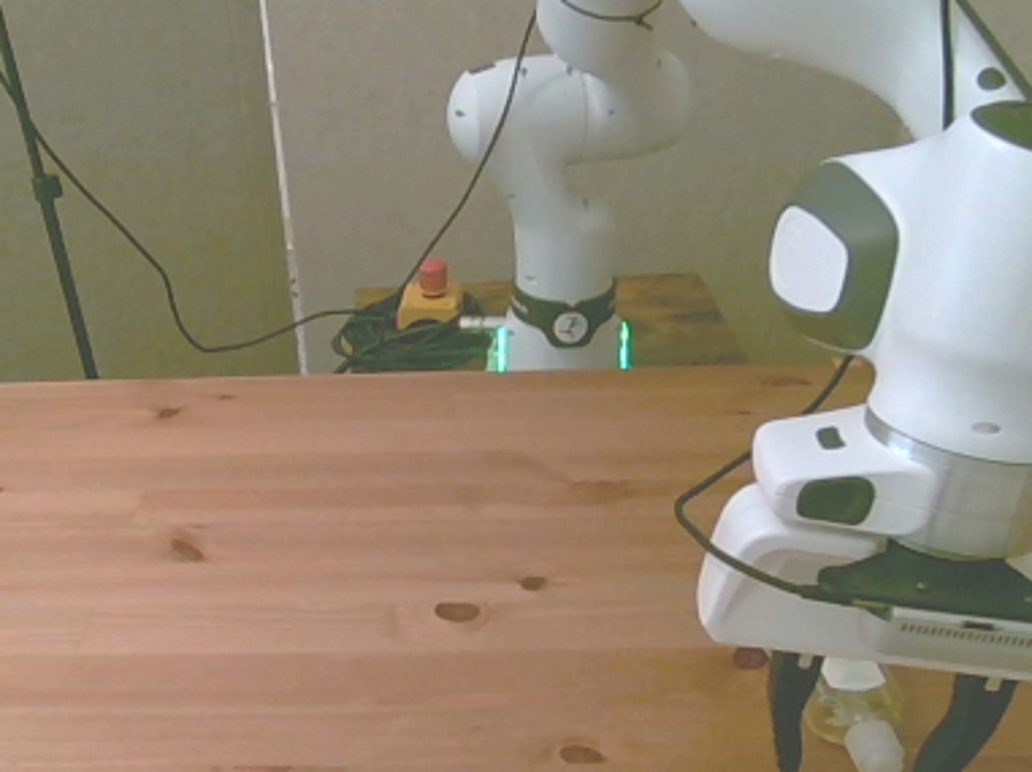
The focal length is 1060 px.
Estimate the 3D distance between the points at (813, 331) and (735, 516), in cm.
9.7
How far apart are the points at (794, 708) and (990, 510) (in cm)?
15.0
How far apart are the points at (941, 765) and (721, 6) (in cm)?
43.5
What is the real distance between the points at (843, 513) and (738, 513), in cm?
4.9
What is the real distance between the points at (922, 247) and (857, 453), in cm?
9.2
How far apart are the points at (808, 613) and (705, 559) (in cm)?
5.4
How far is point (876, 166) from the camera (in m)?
0.483
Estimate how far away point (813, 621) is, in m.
0.510
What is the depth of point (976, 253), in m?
0.415
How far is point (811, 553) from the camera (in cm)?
49.8
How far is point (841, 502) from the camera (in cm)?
46.7
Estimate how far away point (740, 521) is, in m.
0.494
